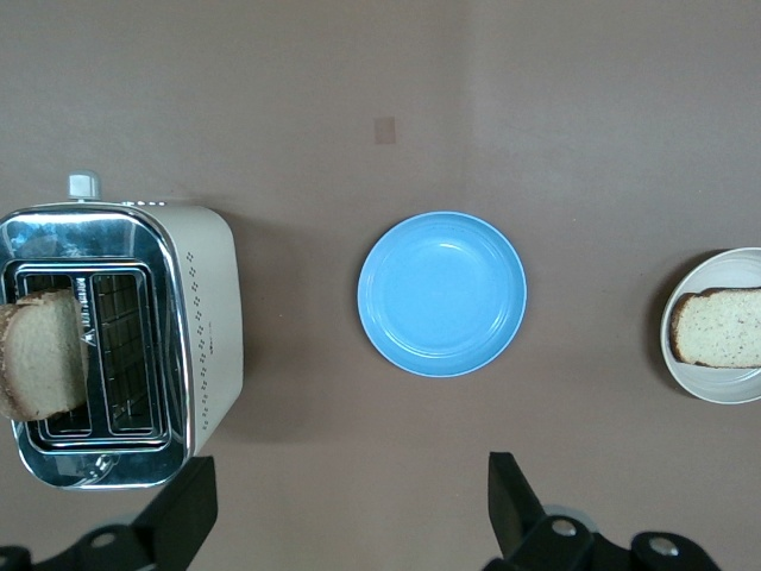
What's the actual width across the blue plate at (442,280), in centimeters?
19.7 cm
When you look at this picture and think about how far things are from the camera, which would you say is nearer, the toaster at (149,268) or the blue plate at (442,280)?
the toaster
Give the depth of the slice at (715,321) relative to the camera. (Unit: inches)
21.9 in
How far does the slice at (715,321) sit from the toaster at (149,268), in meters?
0.623 m
